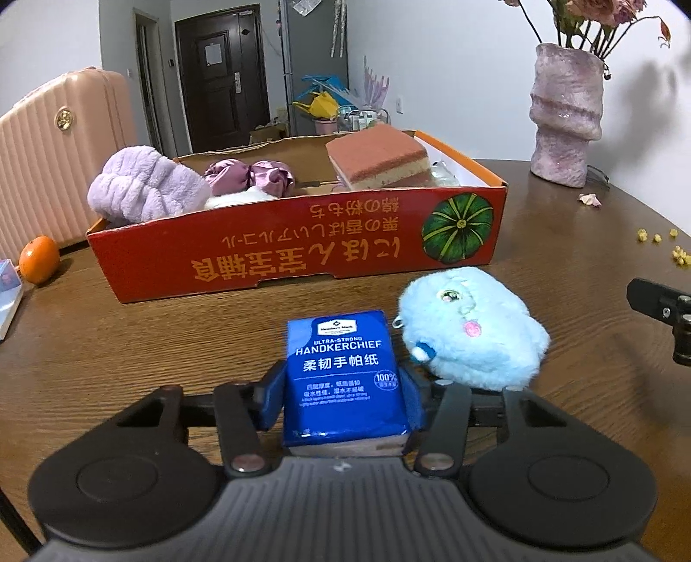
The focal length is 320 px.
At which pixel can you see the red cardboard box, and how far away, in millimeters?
(302, 247), 224 millimeters

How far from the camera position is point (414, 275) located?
24.8cm

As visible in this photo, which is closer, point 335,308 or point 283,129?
point 335,308

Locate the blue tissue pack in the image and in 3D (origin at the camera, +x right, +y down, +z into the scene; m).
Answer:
[345,381], at (0.001, 0.040, 0.137)

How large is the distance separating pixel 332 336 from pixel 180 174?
165mm

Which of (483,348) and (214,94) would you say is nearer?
(483,348)

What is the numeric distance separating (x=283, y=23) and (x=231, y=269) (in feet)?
9.573

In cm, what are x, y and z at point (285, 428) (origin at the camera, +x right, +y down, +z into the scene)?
(-2.4, 5.7, 12.2)

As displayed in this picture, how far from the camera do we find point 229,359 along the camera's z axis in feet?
0.621

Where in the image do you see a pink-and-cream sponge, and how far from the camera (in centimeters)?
[379, 161], 24.2 centimeters

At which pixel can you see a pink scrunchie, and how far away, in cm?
(255, 172), 35.0 cm

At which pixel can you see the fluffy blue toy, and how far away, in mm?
[468, 326], 150 mm

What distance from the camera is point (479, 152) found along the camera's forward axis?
3.353 ft

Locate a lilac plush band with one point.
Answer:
(142, 185)

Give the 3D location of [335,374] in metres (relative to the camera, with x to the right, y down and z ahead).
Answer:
(-0.004, 0.037, 0.140)

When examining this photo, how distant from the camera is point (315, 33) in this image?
2145 millimetres

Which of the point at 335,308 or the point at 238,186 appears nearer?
the point at 335,308

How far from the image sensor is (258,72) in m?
3.622

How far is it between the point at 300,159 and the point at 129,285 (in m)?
0.270

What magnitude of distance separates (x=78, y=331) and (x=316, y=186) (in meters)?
0.333

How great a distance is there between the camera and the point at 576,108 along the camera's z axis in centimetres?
34.5

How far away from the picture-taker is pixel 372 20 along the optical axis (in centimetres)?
158.4

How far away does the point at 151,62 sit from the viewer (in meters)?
2.547
